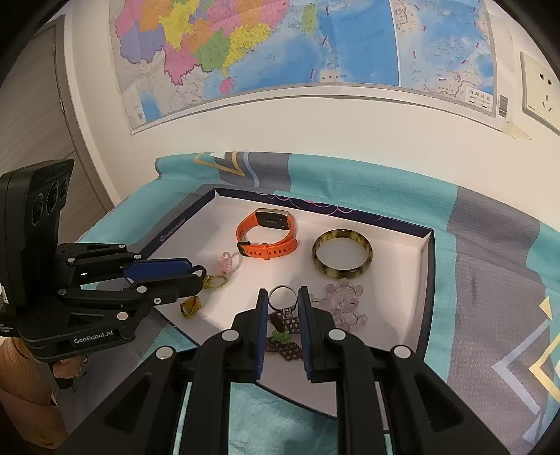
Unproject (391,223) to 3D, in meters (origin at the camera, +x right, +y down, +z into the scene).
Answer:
(0.113, -0.019, 0.200)

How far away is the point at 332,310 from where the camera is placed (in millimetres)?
161

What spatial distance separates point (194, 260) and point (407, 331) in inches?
9.12

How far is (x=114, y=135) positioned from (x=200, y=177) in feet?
2.155

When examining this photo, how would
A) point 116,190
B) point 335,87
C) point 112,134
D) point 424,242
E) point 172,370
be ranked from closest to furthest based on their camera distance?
point 172,370 → point 424,242 → point 335,87 → point 112,134 → point 116,190

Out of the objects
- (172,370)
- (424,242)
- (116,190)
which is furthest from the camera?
(116,190)

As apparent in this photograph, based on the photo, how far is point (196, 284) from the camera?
0.501 ft

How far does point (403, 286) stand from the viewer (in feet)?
0.568

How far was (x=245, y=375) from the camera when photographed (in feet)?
0.215

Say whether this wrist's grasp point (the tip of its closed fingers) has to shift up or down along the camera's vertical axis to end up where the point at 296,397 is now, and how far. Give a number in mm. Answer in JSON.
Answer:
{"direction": "down", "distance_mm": 74}

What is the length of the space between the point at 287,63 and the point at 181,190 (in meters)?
0.313

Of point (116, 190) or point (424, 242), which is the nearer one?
point (424, 242)

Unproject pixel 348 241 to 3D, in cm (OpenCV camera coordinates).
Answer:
(7.3, -0.1, 22.4)

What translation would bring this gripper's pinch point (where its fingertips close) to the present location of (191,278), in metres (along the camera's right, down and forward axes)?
(-0.068, -0.010, 0.019)

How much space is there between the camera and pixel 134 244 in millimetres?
286

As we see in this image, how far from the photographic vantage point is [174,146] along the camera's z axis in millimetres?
468

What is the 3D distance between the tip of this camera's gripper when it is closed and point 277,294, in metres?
0.063

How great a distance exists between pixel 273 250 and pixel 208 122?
12.79 inches

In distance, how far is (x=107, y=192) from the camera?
3.426ft

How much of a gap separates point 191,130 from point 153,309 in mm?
391

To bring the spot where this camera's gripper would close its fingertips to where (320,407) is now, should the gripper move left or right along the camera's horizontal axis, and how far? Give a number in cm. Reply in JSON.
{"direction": "right", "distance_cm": 2.6}

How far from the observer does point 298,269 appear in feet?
0.684

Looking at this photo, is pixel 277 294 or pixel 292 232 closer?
pixel 277 294

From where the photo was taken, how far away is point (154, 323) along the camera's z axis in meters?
0.184

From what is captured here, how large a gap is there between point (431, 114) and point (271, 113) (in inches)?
9.28

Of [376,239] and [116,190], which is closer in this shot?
[376,239]

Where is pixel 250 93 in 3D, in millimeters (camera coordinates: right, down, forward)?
(-51, -241, 285)
